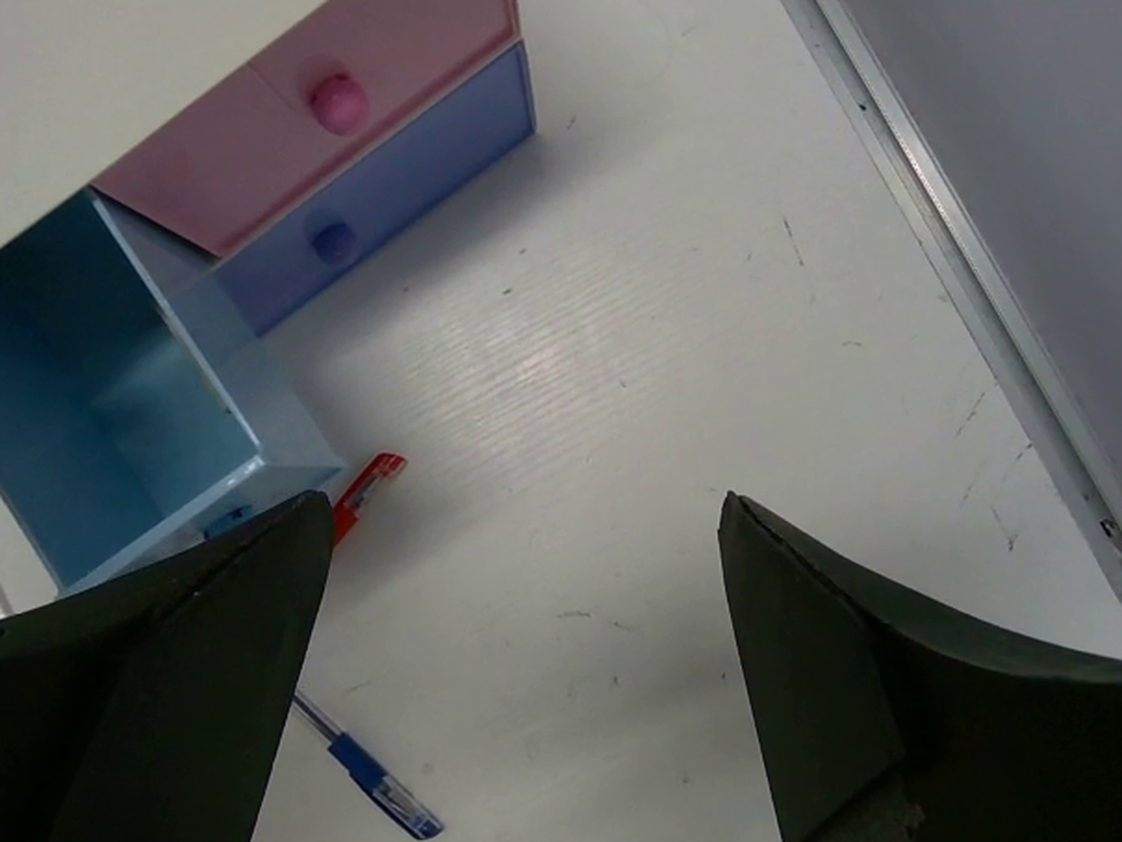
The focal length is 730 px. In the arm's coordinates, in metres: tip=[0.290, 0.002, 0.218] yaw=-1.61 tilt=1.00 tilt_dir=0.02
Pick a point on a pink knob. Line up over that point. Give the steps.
Pink knob: at (338, 97)
Where the gripper would land: (580, 512)
Gap right in the image ~ -0.075 m
Gap up in the image ~ 0.139 m
Image right, in the arm's axes = (cos(yaw), sin(yaw)) = (cos(-1.61), sin(-1.61)) = (-0.039, -0.999)
Image up, in the arm's axes = (-sin(yaw), cos(yaw)) = (0.999, -0.039)
Move = gap right * image right + gap up * image up = -0.075 * (-0.039, -0.999) + 0.139 * (0.999, -0.039) = (0.142, 0.070) m
New position = tip + move = (0.290, 0.002) + (0.142, 0.070) = (0.432, 0.072) m
Length of the move = sqrt(0.142**2 + 0.070**2) = 0.158 m
Already lined up (within 0.02 m)? 0.158 >= 0.02, so no
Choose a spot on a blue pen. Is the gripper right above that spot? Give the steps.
Blue pen: at (392, 796)
Where the gripper would land: (580, 512)
Gap right in the image ~ -0.089 m
Gap up in the image ~ -0.136 m
Image right, in the arm's axes = (cos(yaw), sin(yaw)) = (cos(-1.61), sin(-1.61)) = (-0.039, -0.999)
Image up, in the arm's axes = (-sin(yaw), cos(yaw)) = (0.999, -0.039)
Move = gap right * image right + gap up * image up = -0.089 * (-0.039, -0.999) + (-0.136) * (0.999, -0.039) = (-0.132, 0.094) m
New position = tip + move = (0.290, 0.002) + (-0.132, 0.094) = (0.158, 0.096) m
Length of the move = sqrt((-0.132)**2 + 0.094**2) = 0.162 m
Lined up (within 0.02 m)? 0.162 >= 0.02, so no
